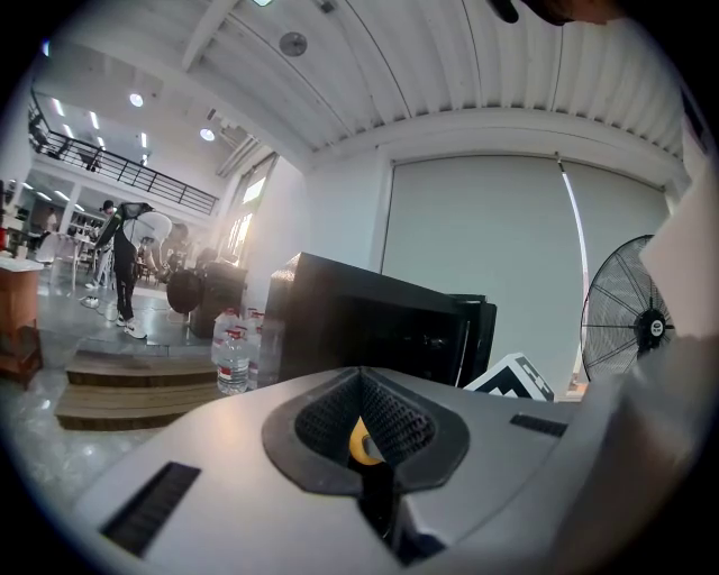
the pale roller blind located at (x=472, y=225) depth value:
1.319 m
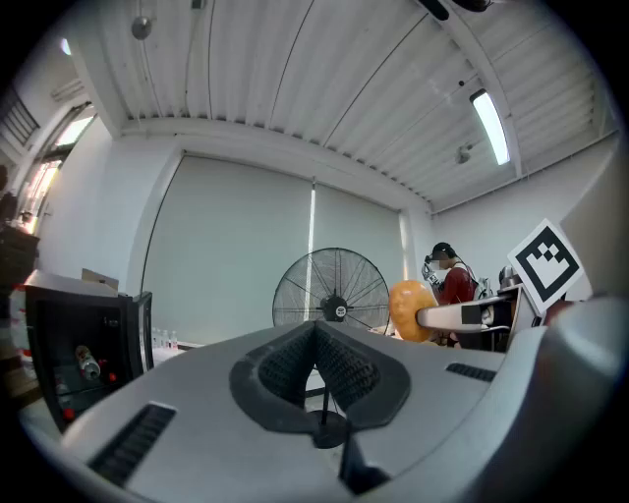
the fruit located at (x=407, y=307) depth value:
0.179 m
